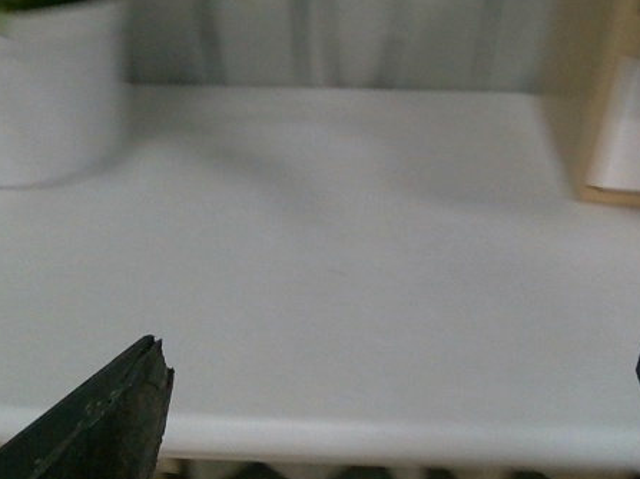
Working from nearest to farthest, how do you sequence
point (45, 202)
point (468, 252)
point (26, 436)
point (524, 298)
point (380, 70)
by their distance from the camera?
point (26, 436) < point (524, 298) < point (468, 252) < point (45, 202) < point (380, 70)

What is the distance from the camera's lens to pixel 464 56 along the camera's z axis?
62.4 cm

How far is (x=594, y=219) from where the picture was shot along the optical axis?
0.415 meters

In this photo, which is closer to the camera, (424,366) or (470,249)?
(424,366)

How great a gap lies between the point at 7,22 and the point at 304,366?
0.963 ft

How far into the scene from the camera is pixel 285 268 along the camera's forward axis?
1.223ft

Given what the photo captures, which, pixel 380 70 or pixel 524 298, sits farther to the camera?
pixel 380 70

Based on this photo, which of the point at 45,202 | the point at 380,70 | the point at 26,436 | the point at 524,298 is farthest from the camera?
the point at 380,70

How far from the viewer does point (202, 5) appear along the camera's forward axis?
2.043 ft

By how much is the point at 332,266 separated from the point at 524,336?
4.99 inches

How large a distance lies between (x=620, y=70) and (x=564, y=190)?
0.360 ft

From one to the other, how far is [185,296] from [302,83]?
0.385 metres

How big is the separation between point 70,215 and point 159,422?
38.0 centimetres

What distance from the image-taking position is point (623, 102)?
1.260 feet

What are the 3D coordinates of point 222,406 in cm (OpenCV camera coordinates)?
(-4.7, 8.1, 27.6)

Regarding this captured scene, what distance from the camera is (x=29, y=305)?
1.135 ft

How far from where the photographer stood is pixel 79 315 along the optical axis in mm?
337

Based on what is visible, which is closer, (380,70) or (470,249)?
(470,249)

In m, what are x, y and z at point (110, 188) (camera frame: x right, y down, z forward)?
(-0.170, -0.042, 0.472)

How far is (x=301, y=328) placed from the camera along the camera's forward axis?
324 millimetres

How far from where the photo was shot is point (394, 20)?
61.0 centimetres

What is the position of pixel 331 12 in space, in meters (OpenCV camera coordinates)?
(0.013, -0.243, 0.612)

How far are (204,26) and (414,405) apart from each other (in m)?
0.511
